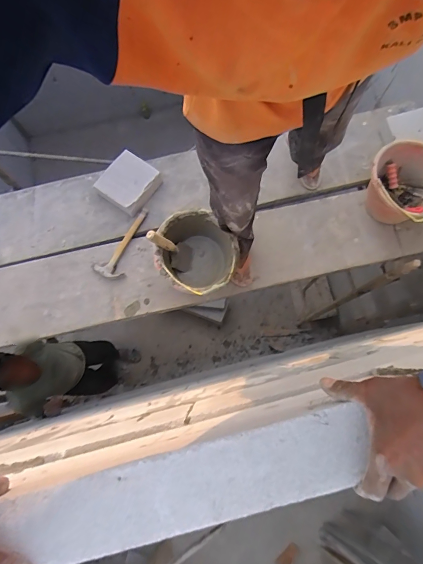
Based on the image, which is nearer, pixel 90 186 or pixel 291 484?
pixel 291 484

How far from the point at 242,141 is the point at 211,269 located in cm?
72.7

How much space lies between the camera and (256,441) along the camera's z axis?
13.79 inches

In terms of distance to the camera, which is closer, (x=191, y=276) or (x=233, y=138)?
(x=233, y=138)

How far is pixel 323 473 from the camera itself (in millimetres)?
343

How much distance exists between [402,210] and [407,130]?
0.41 meters

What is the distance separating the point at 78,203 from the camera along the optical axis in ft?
4.91

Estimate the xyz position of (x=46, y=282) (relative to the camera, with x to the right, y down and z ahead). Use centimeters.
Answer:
(-67.2, 0.1, 141.6)

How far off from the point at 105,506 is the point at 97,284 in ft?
3.79

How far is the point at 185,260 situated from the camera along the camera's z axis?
4.406ft

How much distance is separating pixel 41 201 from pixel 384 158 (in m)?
1.42

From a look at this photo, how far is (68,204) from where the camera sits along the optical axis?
1.49 metres

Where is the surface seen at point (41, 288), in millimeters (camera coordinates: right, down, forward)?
(-688, 28, 1409)

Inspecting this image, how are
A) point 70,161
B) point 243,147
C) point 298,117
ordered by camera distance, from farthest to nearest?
point 70,161 > point 243,147 > point 298,117

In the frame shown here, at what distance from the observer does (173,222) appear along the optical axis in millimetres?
1249

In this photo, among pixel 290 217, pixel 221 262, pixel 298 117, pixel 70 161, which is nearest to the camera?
pixel 298 117

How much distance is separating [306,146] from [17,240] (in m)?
1.32

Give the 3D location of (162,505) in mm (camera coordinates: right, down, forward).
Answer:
(-48, 217, 338)

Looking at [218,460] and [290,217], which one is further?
[290,217]

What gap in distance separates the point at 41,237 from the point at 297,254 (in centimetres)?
106.2

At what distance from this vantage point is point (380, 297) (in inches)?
99.20

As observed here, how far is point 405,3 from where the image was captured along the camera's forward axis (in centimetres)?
23.9

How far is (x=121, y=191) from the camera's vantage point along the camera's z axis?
140.2 centimetres
